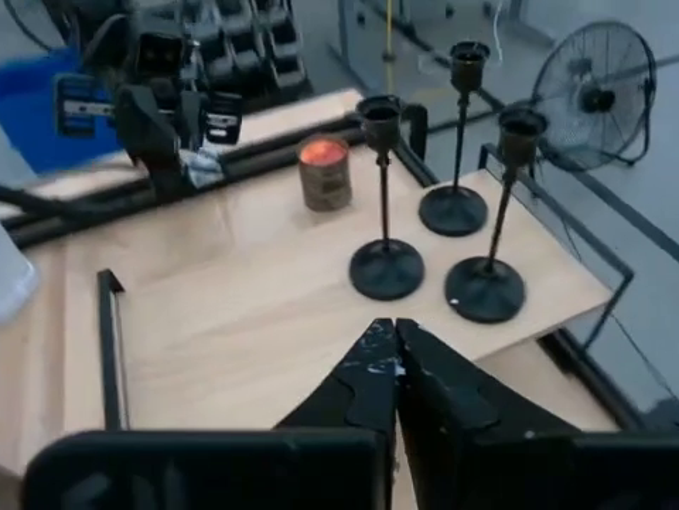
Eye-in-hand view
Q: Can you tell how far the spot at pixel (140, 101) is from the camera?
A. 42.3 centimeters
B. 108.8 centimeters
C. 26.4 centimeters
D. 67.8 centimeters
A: A. 42.3 centimeters
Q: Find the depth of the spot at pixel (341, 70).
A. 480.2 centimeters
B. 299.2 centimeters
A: B. 299.2 centimeters
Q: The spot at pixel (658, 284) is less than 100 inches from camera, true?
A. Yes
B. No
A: A. Yes
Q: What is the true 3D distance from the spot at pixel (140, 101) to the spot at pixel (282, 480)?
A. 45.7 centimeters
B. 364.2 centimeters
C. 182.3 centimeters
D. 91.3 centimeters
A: A. 45.7 centimeters
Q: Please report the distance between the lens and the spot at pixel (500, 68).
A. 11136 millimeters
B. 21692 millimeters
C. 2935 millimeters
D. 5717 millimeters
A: C. 2935 millimeters
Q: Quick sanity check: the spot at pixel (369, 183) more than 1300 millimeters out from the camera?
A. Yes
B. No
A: B. No
